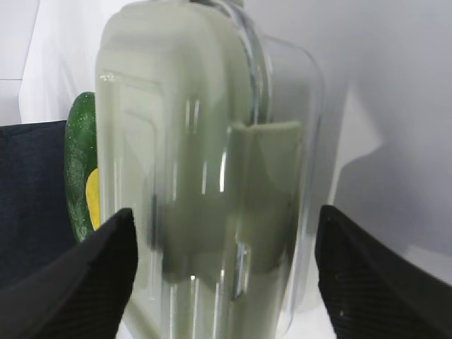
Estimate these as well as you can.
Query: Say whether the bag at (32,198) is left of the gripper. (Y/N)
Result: Y
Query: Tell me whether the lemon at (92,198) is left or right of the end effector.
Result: left
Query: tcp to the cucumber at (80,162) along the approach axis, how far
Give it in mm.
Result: around 176 millimetres
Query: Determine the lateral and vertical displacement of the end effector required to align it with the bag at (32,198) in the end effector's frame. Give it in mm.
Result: 200 millimetres to the left, 121 millimetres down
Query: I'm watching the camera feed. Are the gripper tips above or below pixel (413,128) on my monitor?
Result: below
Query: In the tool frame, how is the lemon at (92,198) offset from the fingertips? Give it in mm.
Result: 93 millimetres to the left, 58 millimetres down, 119 millimetres forward
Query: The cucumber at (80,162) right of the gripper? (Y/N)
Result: N
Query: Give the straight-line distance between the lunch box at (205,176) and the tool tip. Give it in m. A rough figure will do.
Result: around 0.04 metres
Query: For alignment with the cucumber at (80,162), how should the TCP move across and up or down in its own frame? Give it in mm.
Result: 122 millimetres to the left, 56 millimetres down
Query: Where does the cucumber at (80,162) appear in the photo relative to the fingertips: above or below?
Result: above
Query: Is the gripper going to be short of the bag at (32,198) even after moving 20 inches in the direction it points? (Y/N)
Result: N
